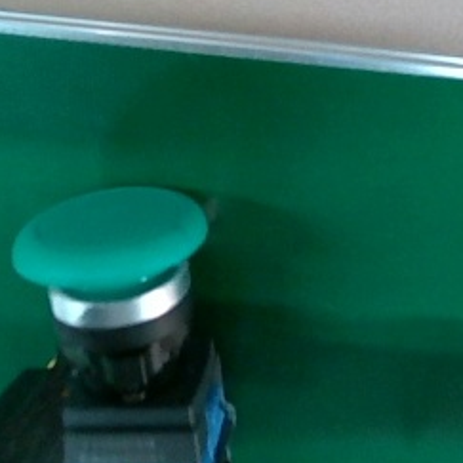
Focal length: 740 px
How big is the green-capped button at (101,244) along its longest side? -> 3.9 cm, roughly.
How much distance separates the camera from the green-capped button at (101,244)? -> I'd estimate 15.4 cm.
